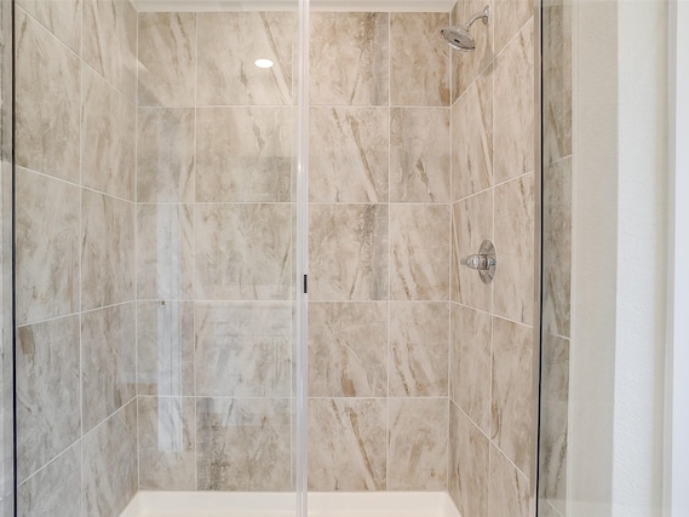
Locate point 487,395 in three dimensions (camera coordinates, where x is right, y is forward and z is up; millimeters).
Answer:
(419, 1300, -401)

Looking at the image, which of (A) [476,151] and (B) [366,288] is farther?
(B) [366,288]

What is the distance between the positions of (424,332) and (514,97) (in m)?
0.89

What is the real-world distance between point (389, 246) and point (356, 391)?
56cm

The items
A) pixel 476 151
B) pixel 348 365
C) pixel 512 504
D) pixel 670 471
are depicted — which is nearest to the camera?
pixel 670 471

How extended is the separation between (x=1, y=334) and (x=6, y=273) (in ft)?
0.35

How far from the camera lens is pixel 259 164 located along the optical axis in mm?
960

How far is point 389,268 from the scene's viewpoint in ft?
5.47

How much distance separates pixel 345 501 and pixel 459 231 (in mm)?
1084

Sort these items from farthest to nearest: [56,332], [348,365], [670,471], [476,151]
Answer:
[348,365], [476,151], [56,332], [670,471]

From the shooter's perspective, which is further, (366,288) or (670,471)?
(366,288)

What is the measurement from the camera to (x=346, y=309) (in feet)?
5.45

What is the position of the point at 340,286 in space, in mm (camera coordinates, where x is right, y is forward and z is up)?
(-14, 1661, -104)

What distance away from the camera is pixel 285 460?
993 mm

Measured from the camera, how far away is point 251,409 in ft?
3.19

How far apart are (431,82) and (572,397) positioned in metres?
1.38

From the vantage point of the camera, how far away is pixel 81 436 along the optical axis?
887 mm

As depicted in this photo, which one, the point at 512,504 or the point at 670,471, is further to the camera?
the point at 512,504

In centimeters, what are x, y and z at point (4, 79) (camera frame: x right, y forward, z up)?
(-60, 77, 32)

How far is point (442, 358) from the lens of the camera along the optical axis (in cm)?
168

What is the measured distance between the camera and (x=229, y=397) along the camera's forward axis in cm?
96

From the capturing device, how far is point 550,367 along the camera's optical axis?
62 centimetres

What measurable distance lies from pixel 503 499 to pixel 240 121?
45.8 inches
